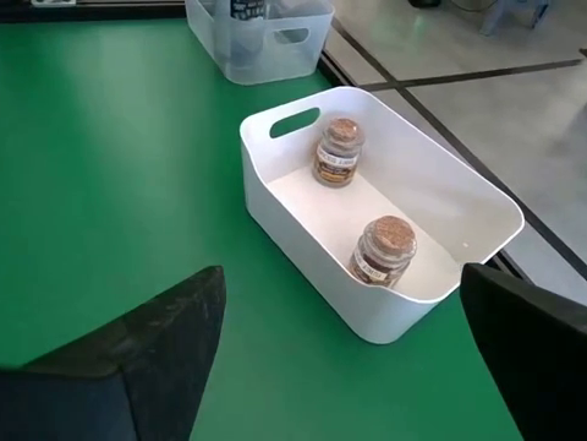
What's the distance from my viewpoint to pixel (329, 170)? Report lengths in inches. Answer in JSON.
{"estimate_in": 15}
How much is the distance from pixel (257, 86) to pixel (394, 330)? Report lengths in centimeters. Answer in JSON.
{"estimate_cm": 35}
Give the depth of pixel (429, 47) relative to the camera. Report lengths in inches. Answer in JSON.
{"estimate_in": 107}
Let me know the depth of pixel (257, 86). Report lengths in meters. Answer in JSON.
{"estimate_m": 0.49}
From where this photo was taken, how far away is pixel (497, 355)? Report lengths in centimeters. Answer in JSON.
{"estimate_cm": 9}
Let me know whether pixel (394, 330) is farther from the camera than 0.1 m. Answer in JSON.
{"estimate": true}
